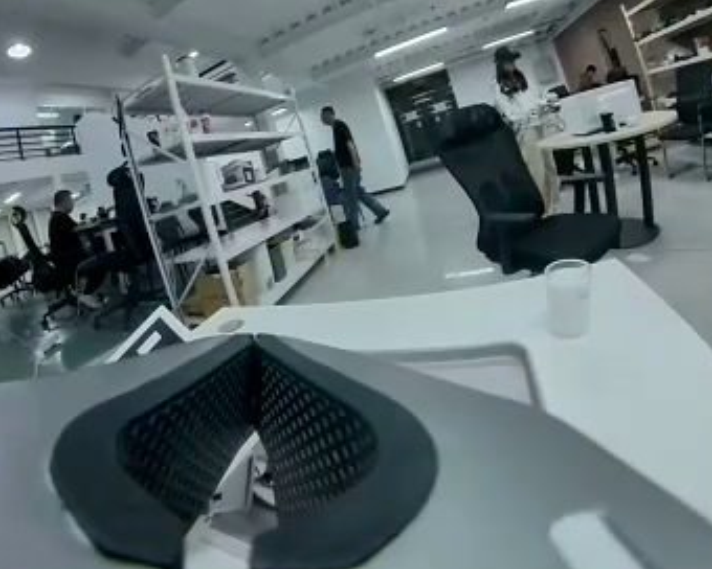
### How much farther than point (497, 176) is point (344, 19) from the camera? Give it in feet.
3.5 ft

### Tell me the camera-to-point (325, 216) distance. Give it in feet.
8.3 ft

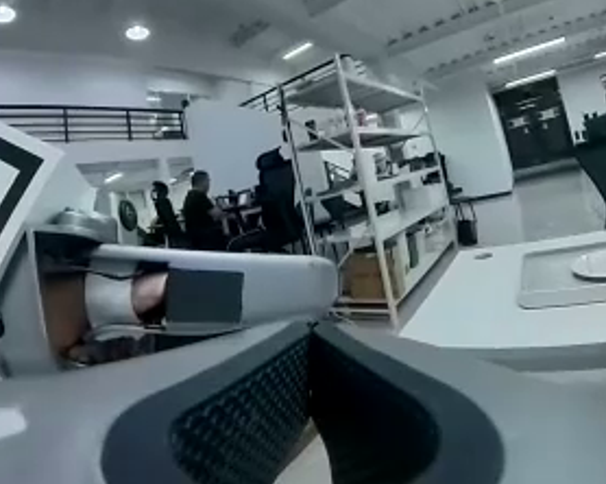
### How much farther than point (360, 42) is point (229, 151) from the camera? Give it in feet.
11.3 ft

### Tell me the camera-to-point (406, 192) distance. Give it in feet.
8.4 ft

